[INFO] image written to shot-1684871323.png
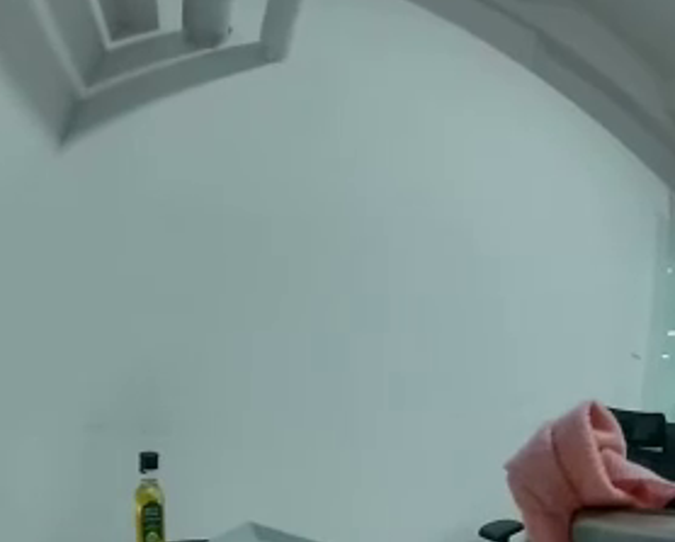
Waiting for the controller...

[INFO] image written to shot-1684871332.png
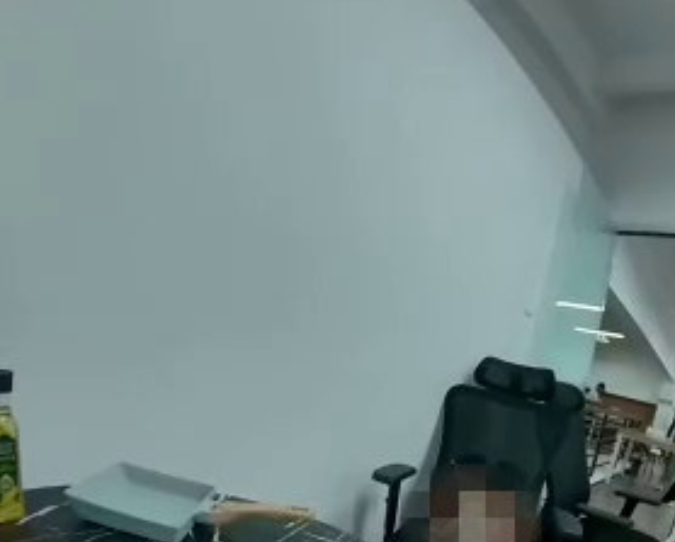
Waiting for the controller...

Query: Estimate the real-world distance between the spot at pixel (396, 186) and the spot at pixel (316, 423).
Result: 79.6 cm
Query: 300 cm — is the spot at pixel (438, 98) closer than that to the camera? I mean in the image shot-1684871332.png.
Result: Yes
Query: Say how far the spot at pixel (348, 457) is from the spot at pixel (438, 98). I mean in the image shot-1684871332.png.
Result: 131.1 cm
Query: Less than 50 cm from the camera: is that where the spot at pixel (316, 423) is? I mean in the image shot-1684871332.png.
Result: No
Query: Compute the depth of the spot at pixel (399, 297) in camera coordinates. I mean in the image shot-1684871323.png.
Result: 111.6 cm
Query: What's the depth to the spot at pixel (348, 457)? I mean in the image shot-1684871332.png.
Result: 111.8 cm
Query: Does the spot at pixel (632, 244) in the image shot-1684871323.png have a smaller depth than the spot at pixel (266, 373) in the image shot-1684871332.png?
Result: No
